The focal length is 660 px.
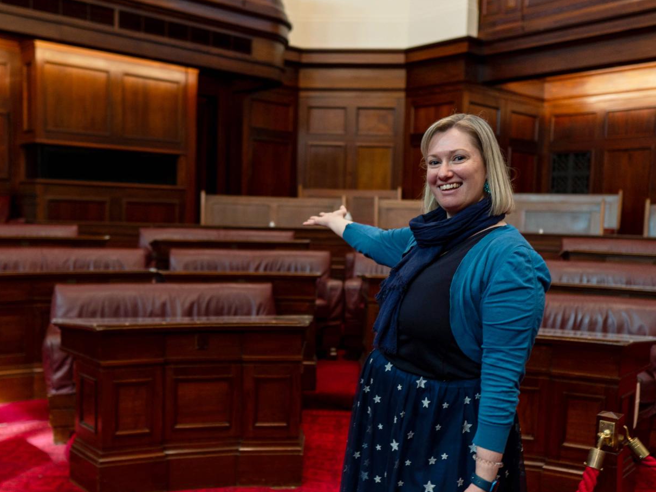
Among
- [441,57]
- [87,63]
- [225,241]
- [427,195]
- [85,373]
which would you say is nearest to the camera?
[427,195]

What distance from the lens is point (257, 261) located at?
17.0ft

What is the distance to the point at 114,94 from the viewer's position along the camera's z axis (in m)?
7.86

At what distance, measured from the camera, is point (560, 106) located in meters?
11.0

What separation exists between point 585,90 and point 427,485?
1043 centimetres

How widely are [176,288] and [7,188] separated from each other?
4.86 meters

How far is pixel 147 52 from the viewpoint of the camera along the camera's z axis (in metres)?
7.83

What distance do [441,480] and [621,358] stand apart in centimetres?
185

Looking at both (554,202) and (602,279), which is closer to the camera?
(602,279)

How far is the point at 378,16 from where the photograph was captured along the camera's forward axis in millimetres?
10138

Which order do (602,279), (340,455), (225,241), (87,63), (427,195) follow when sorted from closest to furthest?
(427,195), (340,455), (602,279), (225,241), (87,63)

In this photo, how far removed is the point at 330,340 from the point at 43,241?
8.11 feet

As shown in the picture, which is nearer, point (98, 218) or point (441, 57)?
point (98, 218)

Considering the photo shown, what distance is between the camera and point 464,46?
9311 mm

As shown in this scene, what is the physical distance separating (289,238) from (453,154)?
208 inches

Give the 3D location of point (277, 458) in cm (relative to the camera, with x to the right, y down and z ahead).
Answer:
(-24, 100, 308)

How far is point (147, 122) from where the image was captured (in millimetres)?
8173

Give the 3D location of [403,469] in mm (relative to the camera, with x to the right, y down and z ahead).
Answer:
(166, 492, 1460)

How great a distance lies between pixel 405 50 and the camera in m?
10.0

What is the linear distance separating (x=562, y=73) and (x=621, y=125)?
220 centimetres

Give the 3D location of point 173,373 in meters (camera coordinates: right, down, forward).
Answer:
(-0.71, 0.58, 2.99)

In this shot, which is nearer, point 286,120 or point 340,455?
point 340,455

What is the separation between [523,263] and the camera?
1.33 m
